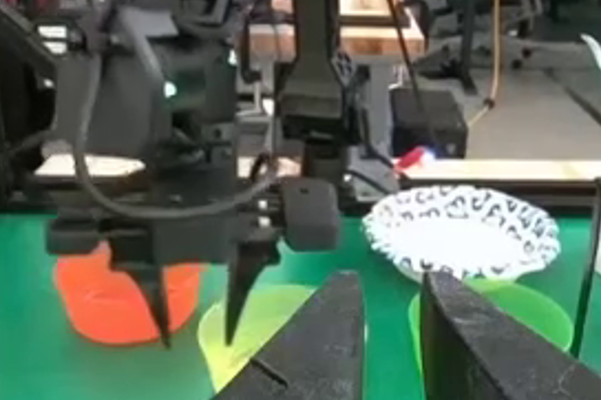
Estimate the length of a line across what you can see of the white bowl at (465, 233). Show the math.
True span ≈ 16.5 cm
Opposite edges: (365, 233), (557, 233)
Span in pixels = 557 - 365 = 192 px
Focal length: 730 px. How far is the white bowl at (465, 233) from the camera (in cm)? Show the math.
Depth = focal length * true span / span in pixels = 730 * 16.5 / 192 = 62.7 cm
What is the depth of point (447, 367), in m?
0.090
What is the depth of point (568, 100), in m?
3.191
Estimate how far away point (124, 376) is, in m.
0.494
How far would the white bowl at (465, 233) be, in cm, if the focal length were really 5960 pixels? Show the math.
Depth = focal length * true span / span in pixels = 5960 * 16.5 / 192 = 512.2 cm
